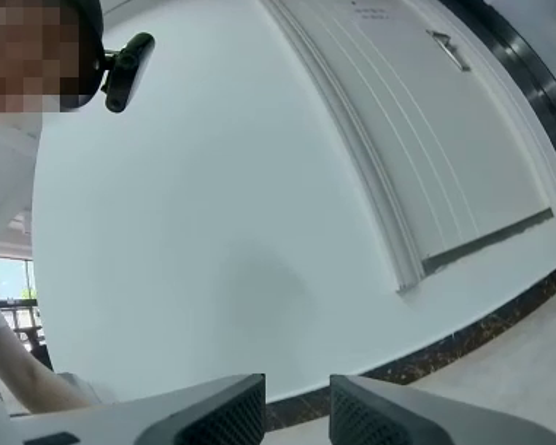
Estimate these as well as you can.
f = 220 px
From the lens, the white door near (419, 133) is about 73.7 centimetres away.
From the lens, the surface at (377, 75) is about 82.3 centimetres away.
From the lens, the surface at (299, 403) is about 49.8 centimetres away.
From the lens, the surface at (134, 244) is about 67.7 centimetres away.
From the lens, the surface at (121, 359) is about 58.2 centimetres away.
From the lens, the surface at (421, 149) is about 71.8 centimetres away.
